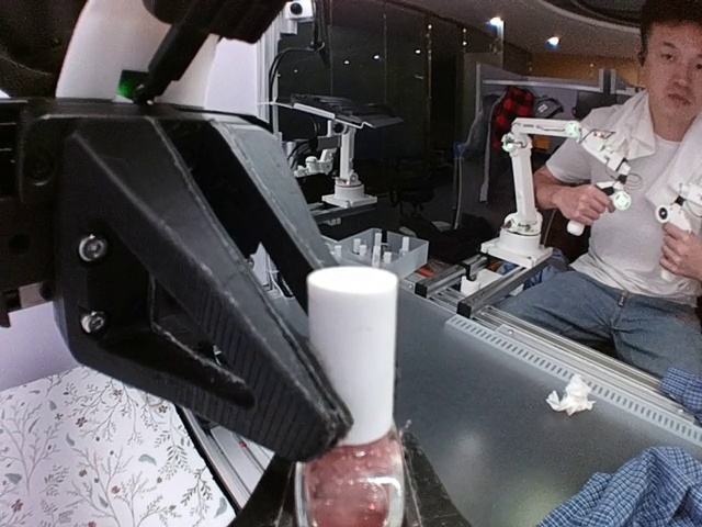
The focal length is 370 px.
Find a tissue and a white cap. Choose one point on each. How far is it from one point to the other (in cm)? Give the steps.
Tissue: at (574, 401), depth ≈ 42.3 cm
White cap: at (352, 302), depth ≈ 5.9 cm
Difference in the image plane ≈ 36.3 cm
Depth difference = 42.3 - 5.9 = 36.4 cm
Total distance = √(difference in the image plane² + depth difference²) = √(36.3² + 36.4²) = 51.4 cm
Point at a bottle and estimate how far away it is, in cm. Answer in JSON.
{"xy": [352, 488], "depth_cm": 6.1}
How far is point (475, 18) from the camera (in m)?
3.882
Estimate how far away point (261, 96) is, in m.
0.642
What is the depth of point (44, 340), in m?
0.491
